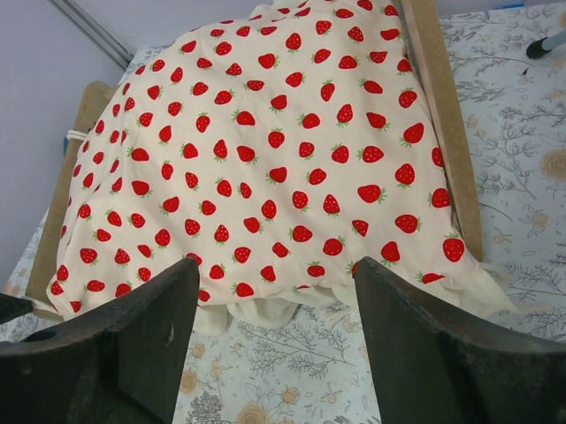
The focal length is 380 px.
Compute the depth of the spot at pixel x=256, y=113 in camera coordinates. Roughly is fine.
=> It's about 36 cm away.
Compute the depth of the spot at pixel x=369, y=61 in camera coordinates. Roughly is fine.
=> It's about 35 cm away.
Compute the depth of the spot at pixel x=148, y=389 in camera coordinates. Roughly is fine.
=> It's about 9 cm away.
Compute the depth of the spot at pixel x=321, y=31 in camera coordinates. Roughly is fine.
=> It's about 37 cm away.
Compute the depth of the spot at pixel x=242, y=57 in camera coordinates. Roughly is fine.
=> It's about 39 cm away.
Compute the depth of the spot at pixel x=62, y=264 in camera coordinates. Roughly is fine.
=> It's about 39 cm away.
